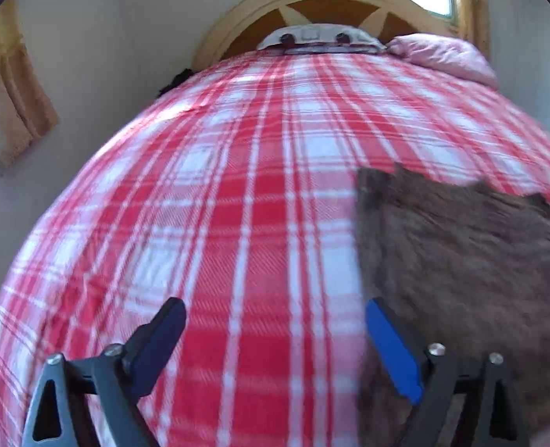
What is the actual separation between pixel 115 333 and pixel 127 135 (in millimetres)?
538

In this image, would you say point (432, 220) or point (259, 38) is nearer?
point (432, 220)

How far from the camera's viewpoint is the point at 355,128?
0.292 metres

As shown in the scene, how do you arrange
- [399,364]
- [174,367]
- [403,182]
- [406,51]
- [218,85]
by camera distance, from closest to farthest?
[399,364], [174,367], [403,182], [218,85], [406,51]

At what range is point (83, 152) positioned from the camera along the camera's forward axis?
99.5 cm

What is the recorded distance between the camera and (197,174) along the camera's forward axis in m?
0.276

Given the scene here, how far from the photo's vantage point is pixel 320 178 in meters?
0.228

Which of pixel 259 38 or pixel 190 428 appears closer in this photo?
pixel 190 428

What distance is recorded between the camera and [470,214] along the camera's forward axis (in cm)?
15.7

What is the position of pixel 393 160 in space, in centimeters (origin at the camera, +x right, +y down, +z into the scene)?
(12.9, -7.0, 23.2)

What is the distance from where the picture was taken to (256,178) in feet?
0.808

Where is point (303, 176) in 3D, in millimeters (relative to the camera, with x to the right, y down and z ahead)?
(29, -47, 235)

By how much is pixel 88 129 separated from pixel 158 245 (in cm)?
140.8

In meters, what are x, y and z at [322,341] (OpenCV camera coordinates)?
(0.028, 0.070, 0.128)

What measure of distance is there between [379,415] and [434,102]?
21.19 inches

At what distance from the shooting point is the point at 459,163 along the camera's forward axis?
0.222 metres

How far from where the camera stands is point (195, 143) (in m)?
0.346

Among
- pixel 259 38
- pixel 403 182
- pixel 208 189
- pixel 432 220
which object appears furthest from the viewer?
pixel 259 38

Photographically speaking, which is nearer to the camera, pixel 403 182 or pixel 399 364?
pixel 399 364

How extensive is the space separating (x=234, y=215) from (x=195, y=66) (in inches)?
66.13

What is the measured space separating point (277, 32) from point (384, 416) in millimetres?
1386

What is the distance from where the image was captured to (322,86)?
18.88 inches

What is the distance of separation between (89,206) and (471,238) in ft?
1.520
